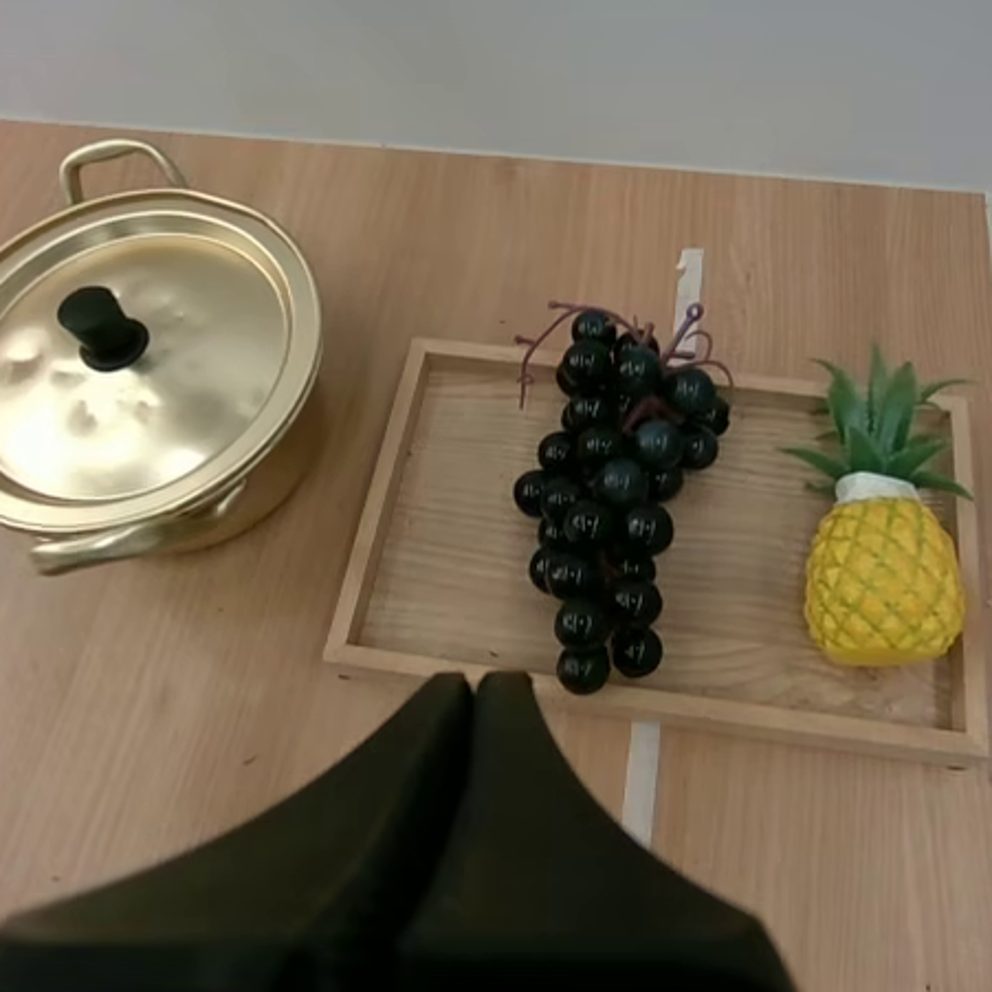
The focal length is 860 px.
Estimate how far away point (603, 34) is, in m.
0.415
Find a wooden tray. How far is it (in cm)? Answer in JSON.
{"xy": [441, 597], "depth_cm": 36.9}
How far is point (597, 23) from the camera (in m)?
0.410
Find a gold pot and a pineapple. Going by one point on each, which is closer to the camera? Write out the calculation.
Gold pot: pixel (113, 383), depth ≈ 34.2 cm
Pineapple: pixel (885, 597), depth ≈ 30.5 cm
Compare the depths: 30.5 < 34.2
Answer: pineapple
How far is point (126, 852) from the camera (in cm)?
33.6
